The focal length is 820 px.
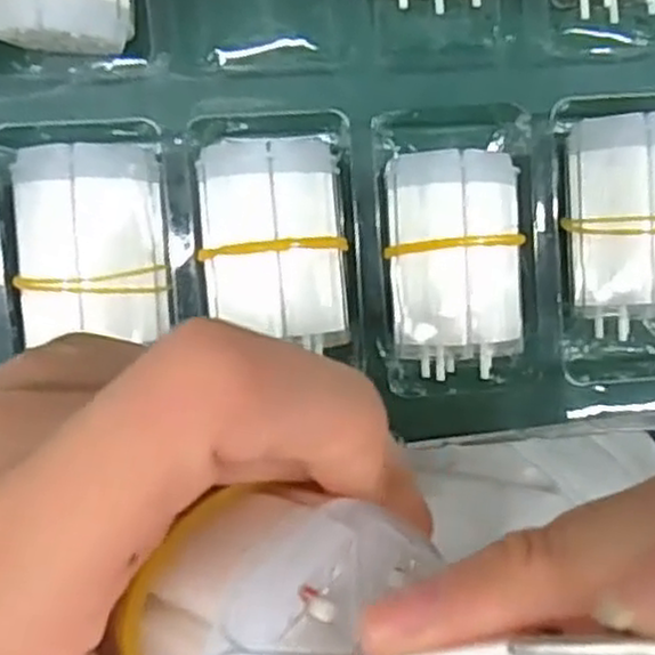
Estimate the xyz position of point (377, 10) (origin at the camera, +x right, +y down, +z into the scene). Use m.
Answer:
(0.016, -0.099, 0.254)

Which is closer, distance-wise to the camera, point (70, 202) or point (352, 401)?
point (352, 401)

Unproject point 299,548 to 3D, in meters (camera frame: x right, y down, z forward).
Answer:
(-0.003, 0.028, 0.108)

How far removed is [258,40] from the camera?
0.847 ft

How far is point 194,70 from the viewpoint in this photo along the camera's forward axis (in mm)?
260

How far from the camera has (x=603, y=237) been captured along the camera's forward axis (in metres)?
0.23

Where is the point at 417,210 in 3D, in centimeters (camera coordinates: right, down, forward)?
(2.5, -3.3, 22.8)

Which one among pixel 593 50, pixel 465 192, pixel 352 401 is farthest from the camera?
pixel 593 50

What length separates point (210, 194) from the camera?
0.23 meters

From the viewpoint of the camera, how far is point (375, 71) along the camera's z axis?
25.7cm

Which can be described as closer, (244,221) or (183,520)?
(183,520)

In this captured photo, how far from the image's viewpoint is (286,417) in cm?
10.0

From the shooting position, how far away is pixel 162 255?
0.24 m

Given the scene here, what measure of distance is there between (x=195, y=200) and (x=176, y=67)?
0.163ft

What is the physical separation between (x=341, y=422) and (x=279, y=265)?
12.6cm

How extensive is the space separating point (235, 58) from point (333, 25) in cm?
3.2

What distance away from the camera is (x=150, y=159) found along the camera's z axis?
23.8cm

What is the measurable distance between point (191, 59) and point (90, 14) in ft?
0.12

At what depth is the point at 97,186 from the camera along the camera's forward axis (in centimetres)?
23.1

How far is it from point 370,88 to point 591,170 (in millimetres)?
75

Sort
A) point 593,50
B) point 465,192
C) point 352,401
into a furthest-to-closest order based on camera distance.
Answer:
point 593,50 > point 465,192 > point 352,401

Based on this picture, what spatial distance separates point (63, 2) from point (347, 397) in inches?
6.63

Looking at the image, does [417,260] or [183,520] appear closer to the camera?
[183,520]
